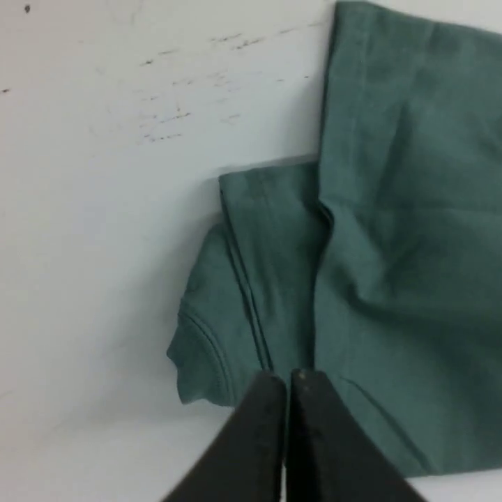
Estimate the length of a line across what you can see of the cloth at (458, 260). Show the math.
Actual size ~ 25.7 cm
Opposite edges: (435, 473), (484, 32)
Apparent size = sqrt((484 - 435)**2 + (473 - 32)**2) = 444 px
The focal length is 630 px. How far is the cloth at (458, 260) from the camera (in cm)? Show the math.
Distance from the camera = focal length * actual size / apparent size = 630 * 25.7 / 444 = 36.5 cm
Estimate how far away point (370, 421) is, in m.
0.34
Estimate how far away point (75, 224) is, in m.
0.35
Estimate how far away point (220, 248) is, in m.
0.34
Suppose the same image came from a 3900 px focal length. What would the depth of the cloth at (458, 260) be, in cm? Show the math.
Distance from the camera = focal length * actual size / apparent size = 3900 * 25.7 / 444 = 225.7 cm
